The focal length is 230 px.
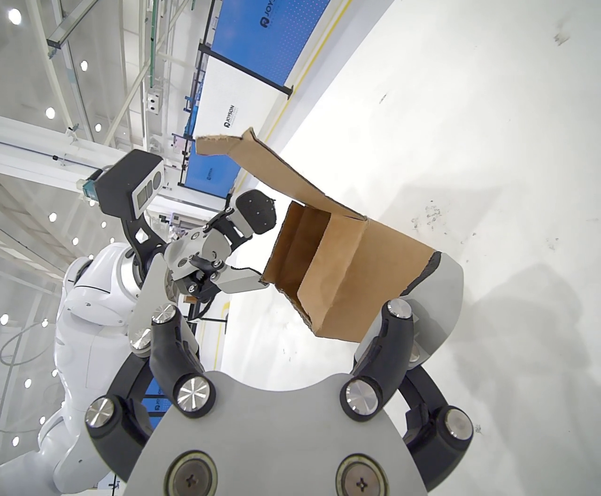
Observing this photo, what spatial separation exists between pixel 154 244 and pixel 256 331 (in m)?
0.28

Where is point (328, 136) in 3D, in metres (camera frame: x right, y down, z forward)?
(0.055, -0.168, 0.351)

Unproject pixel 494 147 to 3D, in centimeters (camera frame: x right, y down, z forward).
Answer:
(13.4, -6.4, 14.1)

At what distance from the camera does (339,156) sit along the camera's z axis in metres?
0.31

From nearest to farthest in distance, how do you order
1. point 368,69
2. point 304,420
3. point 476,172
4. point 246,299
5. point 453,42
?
point 304,420
point 476,172
point 453,42
point 368,69
point 246,299

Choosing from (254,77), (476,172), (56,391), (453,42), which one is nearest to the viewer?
(476,172)

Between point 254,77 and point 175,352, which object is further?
point 254,77

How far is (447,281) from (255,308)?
445 mm

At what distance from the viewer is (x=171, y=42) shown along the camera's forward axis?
388.5 centimetres

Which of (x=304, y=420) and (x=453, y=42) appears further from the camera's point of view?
(x=453, y=42)

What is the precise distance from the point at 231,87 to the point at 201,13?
8.495 feet

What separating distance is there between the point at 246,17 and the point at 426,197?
112.61 inches

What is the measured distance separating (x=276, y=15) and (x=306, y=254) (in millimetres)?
2807

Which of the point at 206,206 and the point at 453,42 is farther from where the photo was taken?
the point at 206,206

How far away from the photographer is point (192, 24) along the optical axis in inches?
147.63

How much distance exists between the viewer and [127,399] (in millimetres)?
66

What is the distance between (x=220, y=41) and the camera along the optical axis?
87.24 inches

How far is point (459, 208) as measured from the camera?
156 millimetres

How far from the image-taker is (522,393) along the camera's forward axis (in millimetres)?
105

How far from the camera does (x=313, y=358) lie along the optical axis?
0.27 metres

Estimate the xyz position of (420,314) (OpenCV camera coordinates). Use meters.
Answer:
(0.044, 0.025, 0.077)

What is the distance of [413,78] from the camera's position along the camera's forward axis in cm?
21.5

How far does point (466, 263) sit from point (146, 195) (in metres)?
0.26
